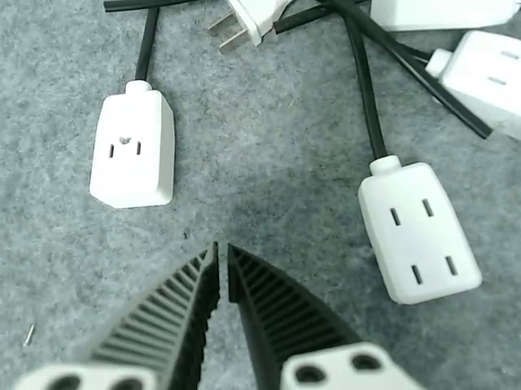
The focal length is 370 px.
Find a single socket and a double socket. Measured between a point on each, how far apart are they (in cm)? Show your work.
Single socket: at (131, 149), depth ≈ 15.2 cm
Double socket: at (419, 231), depth ≈ 13.3 cm
Offset in the image plane ≈ 11.5 cm
Depth offset = 15.2 − 13.3 = 1.9 cm
Distance = √(offset in the image plane² + depth offset²) = √(11.5² + 1.9²) = 11.7 cm
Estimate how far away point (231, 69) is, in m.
0.176
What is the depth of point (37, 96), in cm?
18.9
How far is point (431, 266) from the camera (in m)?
0.129
